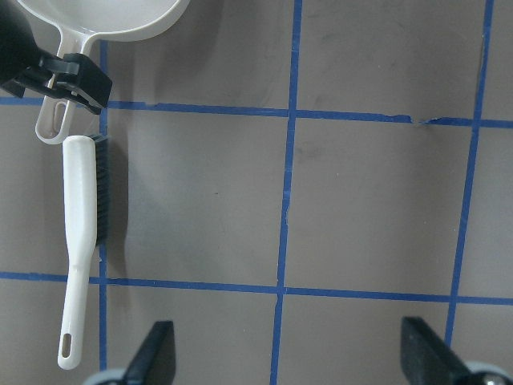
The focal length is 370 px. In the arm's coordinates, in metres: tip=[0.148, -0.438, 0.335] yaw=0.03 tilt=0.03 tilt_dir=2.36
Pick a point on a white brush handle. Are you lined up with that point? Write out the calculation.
White brush handle: pixel (78, 152)
Spot straight below the gripper: (273, 217)
Gap right in the image ≈ -0.225 m
Gap up in the image ≈ 0.089 m
Image right, in the arm's axes = (cos(yaw), sin(yaw)) = (cos(0.03), sin(0.03)) = (1.000, 0.030)
Image up, in the arm's axes = (-sin(yaw), cos(yaw)) = (-0.030, 1.000)
Move = gap right · image right + gap up · image up = -0.225 · (1.000, 0.030) + 0.089 · (-0.030, 1.000) = (-0.228, 0.082) m
Goal = tip + move = (0.148, -0.438) + (-0.228, 0.082) = (-0.080, -0.356) m
Distance to move = √((-0.228)² + 0.082²) = 0.242 m
Lined up (within 0.02 m)? 0.242 ≥ 0.02, so no
